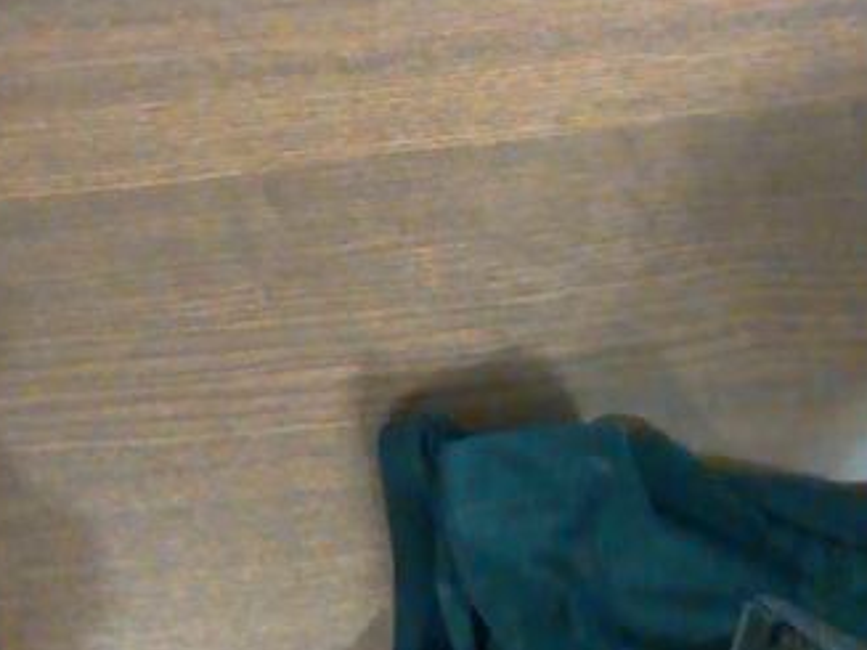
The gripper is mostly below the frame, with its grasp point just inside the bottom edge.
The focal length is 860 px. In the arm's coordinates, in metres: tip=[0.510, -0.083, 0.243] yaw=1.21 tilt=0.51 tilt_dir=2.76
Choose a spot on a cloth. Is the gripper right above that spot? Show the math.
Cloth: at (592, 547)
Where the gripper would land: (339, 460)
Offset right in the image ≈ 0.093 m
Offset up in the image ≈ -0.029 m
Image right, in the arm's axes = (cos(yaw), sin(yaw)) = (cos(1.21), sin(1.21)) = (0.353, 0.936)
Image up, in the arm's axes = (-sin(yaw), cos(yaw)) = (-0.936, 0.353)
Move = offset right · image right + offset up · image up = 0.093 · (0.353, 0.936) + (-0.029) · (-0.936, 0.353) = (0.060, 0.077) m
Goal = tip + move = (0.510, -0.083) + (0.060, 0.077) = (0.570, -0.006) m
Length of the move = √(0.060² + 0.077²) = 0.098 m
Lined up (within 0.02 m)? 0.098 ≥ 0.02, so no
